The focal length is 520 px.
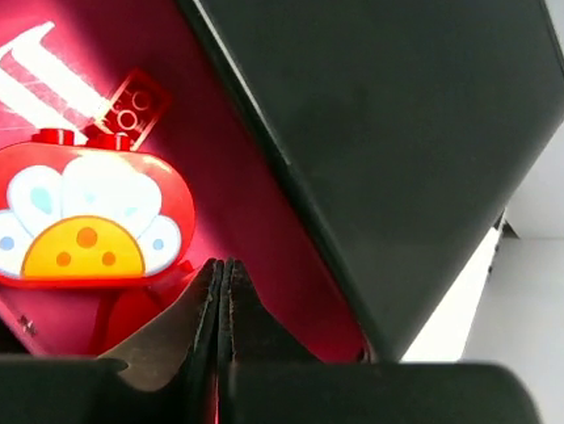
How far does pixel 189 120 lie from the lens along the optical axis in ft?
0.548

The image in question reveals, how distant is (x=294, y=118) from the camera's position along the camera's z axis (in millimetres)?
150

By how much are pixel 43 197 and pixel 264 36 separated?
7.4 cm

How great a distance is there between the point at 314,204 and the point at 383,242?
0.111ft

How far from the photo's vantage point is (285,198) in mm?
154

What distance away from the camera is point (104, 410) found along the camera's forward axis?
39 mm

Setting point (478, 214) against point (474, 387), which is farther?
point (478, 214)

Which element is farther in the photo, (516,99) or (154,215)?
(516,99)

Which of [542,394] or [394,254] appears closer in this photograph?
[394,254]

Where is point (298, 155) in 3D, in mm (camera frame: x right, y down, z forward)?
(5, -16, 150)

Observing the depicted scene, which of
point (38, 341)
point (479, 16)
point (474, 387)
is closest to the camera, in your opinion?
point (474, 387)

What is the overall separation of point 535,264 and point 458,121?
1.535ft

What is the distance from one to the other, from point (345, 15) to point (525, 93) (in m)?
0.115

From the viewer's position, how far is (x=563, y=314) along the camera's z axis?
550mm

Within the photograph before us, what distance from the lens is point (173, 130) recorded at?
0.166m

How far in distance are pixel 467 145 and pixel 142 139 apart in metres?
0.127

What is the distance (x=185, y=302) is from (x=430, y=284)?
0.366ft

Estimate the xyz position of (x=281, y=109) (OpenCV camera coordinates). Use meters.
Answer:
(0.000, -0.029, 0.147)

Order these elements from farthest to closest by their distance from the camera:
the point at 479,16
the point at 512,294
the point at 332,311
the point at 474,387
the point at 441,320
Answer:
the point at 512,294 > the point at 441,320 > the point at 479,16 > the point at 332,311 > the point at 474,387

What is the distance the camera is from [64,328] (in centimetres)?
14.5

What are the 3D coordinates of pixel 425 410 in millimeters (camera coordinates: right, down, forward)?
(9, 12, 33)

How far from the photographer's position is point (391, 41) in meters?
0.180

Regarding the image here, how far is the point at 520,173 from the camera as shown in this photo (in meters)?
0.235
